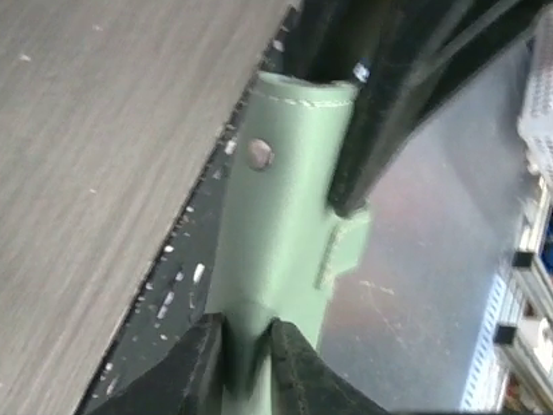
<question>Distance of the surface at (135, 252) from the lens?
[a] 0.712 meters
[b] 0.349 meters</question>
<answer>b</answer>
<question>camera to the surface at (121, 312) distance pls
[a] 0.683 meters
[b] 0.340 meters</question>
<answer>b</answer>
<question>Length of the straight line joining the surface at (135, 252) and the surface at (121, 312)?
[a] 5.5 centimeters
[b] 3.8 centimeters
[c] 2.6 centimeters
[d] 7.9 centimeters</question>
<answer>b</answer>
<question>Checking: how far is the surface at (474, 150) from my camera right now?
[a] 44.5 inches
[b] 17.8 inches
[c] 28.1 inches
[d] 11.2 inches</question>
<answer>c</answer>
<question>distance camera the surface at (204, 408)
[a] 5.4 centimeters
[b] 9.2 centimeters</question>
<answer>b</answer>
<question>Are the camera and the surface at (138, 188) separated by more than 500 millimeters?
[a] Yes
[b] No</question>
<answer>b</answer>
